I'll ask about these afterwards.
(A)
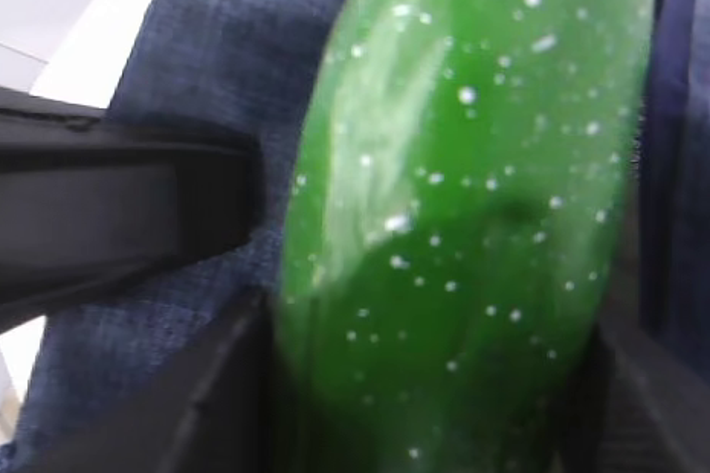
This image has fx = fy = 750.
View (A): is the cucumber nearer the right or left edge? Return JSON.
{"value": "right"}
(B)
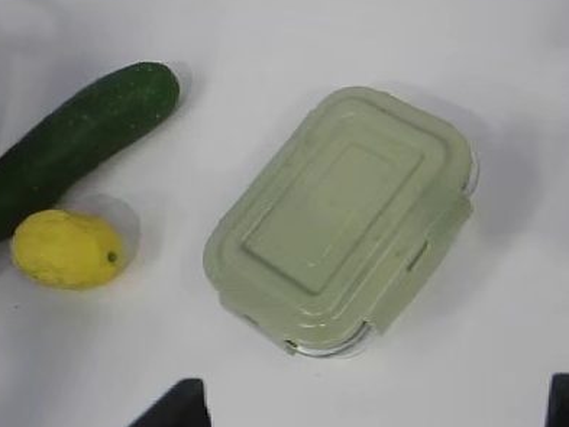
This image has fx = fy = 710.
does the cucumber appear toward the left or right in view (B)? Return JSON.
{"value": "left"}
